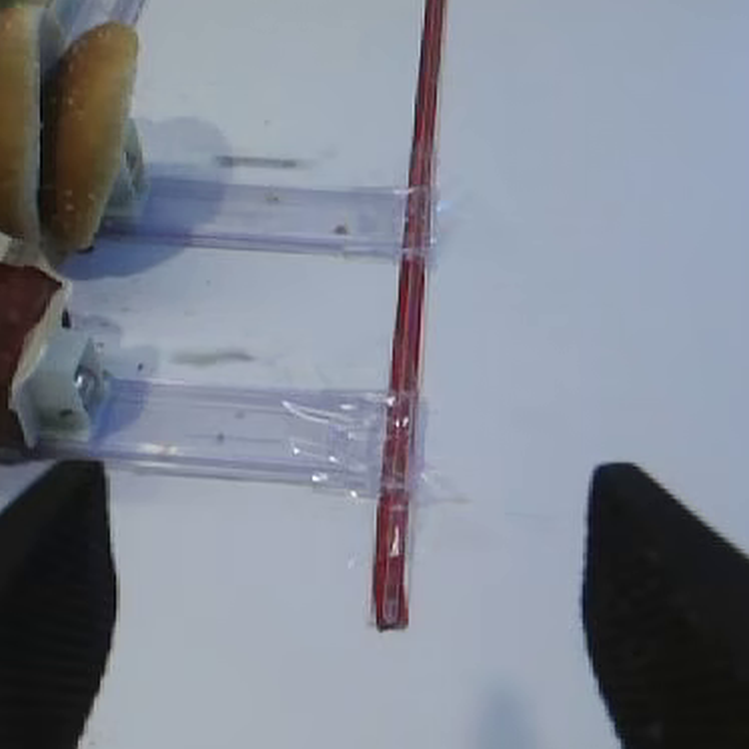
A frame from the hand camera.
Q: Should the TCP slide left or right to align with the red strip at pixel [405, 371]?
A: right
Q: How far forward along the gripper's pointing direction does the red strip sit relative to the gripper's fingertips (mm)?
A: 238 millimeters
